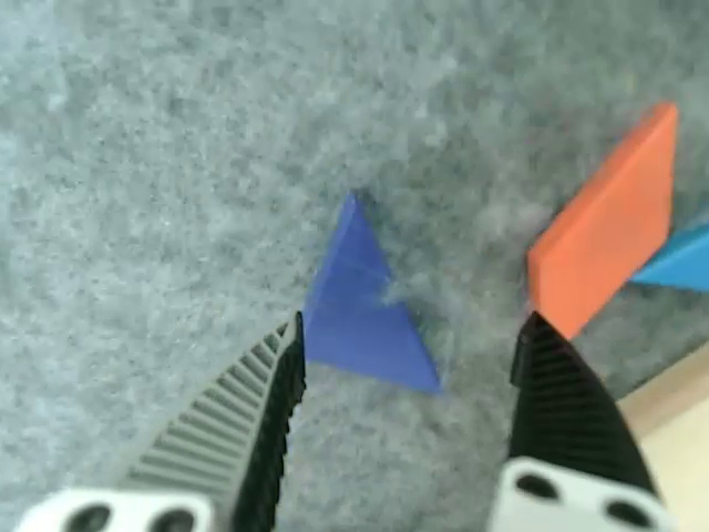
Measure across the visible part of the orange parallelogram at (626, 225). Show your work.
Real size ≈ 2.7 cm
Opposite edges: (582, 187), (656, 252)
Size in the image = √((656 - 582)² + (252 - 187)²) = 98 px
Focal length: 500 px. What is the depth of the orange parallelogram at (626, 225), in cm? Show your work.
Distance = focal length · real size / size in the image = 500 · 2.7 / 98 = 13.8 cm
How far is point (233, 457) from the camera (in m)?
0.082
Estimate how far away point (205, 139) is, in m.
0.125
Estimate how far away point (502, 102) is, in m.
0.123
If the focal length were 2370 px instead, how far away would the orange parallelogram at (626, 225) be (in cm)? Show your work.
Distance = focal length · real size / size in the image = 2370 · 2.7 / 98 = 65.3 cm
